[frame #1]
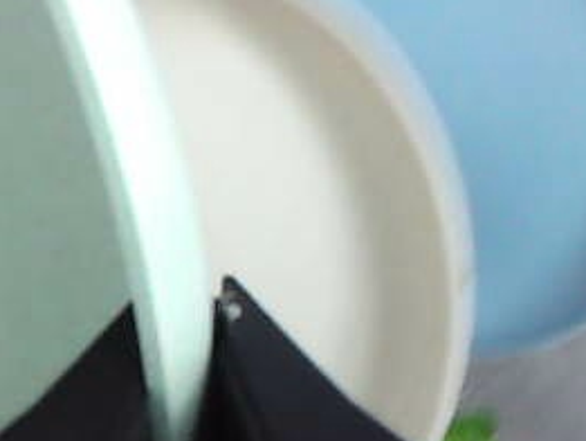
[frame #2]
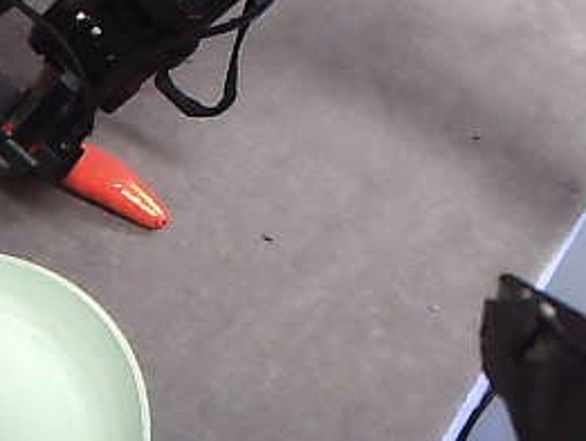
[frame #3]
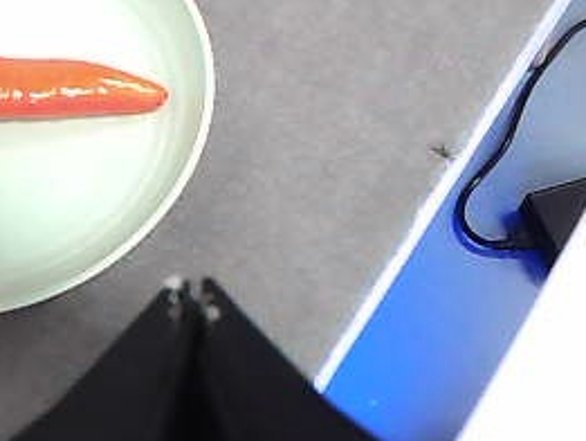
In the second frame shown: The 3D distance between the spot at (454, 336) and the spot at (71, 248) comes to two hundred five millimetres.
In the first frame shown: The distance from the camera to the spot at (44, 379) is one hundred sixty-three millimetres.
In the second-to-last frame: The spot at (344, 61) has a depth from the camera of six hundred sixty-three millimetres.
